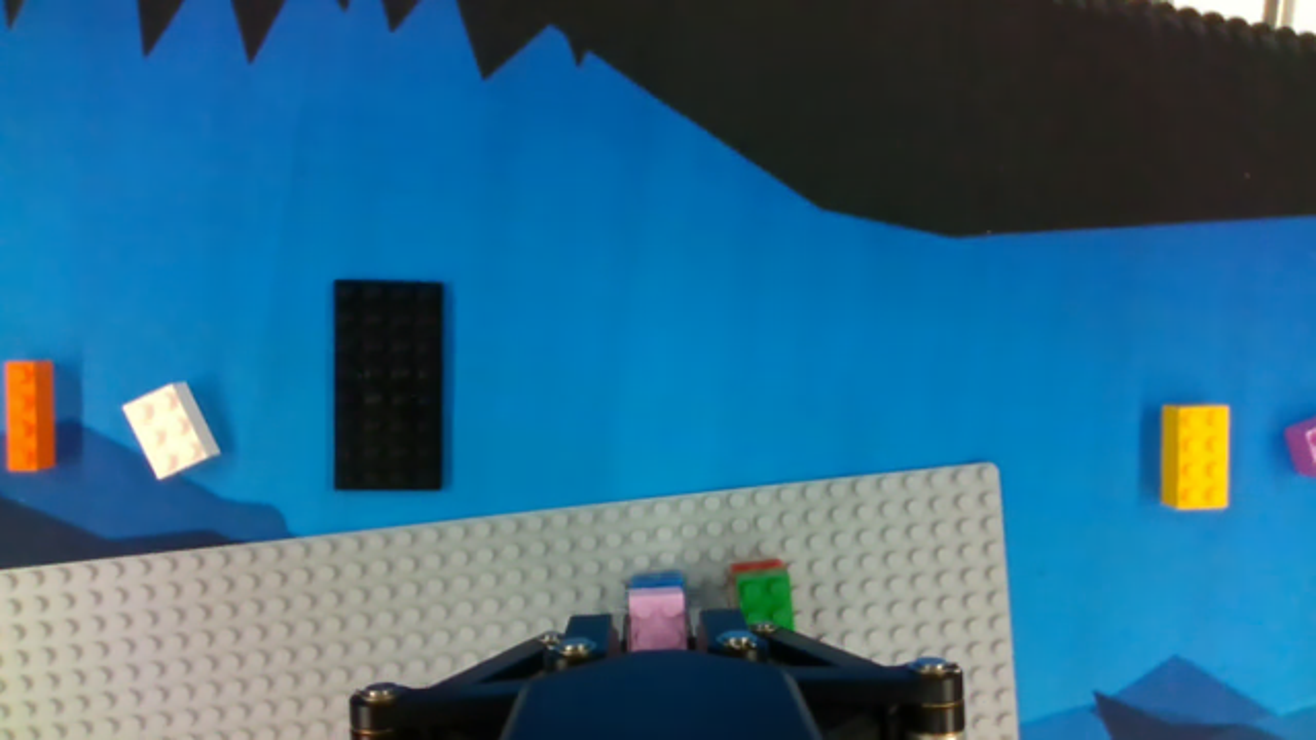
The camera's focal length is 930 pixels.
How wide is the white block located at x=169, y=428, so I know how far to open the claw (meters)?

0.020 m

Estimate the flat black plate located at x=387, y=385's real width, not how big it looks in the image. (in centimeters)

3.3 cm

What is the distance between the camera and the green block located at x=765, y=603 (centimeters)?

28.6 cm

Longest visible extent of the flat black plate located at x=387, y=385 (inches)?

2.6 in

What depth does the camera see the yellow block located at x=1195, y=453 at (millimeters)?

292 mm

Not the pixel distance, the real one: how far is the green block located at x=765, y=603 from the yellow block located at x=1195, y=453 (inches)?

5.6 in

